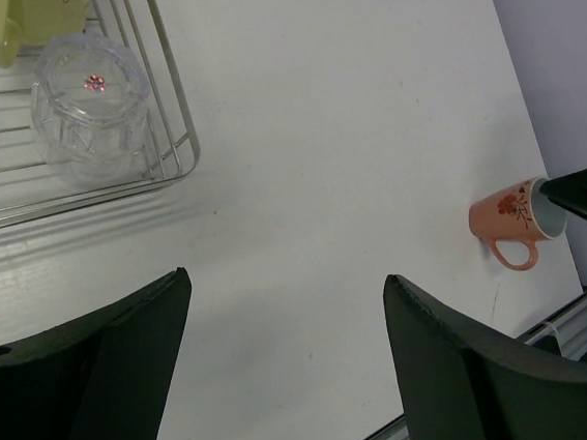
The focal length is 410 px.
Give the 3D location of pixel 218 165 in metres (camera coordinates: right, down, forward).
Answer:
(-0.075, -0.055, 0.415)

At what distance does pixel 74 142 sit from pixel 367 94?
366mm

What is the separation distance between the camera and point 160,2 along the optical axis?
42.0 cm

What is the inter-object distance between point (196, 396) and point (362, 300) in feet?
0.684

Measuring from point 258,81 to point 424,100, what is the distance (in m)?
0.259

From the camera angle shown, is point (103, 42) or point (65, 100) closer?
point (65, 100)

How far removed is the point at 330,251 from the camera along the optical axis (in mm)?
459

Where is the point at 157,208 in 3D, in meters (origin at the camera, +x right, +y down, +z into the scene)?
(-0.126, -0.010, 0.379)

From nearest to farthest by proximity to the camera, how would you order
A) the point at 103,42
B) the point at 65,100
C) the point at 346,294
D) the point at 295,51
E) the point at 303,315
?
the point at 65,100 < the point at 103,42 < the point at 303,315 < the point at 346,294 < the point at 295,51

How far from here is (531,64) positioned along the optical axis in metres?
0.727

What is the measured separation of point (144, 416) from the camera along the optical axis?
0.356ft

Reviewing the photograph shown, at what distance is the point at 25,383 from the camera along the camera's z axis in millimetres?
63

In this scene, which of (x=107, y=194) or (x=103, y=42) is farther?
(x=107, y=194)

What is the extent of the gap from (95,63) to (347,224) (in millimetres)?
302

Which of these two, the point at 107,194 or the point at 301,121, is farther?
the point at 301,121

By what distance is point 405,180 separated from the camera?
1.749 ft

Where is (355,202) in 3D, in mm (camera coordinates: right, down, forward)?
(75, -21, 487)

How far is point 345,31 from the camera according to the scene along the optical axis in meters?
0.532

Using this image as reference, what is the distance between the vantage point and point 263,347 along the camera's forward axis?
401 millimetres

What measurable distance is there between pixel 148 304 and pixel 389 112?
49.2 cm

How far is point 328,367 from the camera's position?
0.430 meters

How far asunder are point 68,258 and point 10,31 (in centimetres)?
17.1

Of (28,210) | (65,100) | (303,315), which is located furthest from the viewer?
(303,315)
